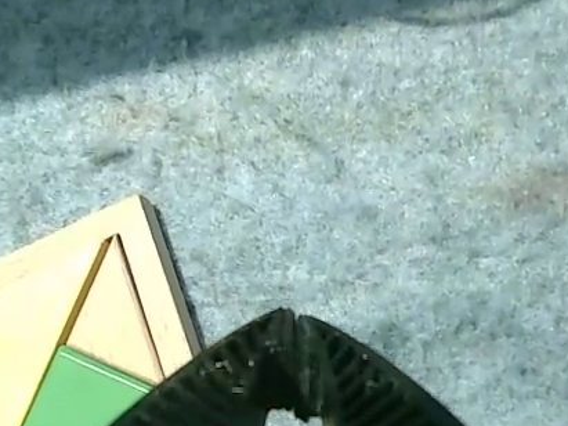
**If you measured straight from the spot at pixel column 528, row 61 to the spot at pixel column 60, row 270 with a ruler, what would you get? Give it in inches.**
Roughly 6.0 inches.

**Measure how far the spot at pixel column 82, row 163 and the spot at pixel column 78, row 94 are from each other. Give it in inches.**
Roughly 1.0 inches.

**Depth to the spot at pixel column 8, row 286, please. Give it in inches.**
Roughly 7.7 inches.

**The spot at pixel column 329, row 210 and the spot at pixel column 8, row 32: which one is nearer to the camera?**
The spot at pixel column 329, row 210.

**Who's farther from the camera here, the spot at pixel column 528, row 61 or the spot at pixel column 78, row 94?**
The spot at pixel column 78, row 94.

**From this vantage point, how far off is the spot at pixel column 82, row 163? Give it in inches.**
Roughly 8.3 inches.

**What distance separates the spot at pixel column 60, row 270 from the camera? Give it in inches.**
Roughly 7.6 inches.

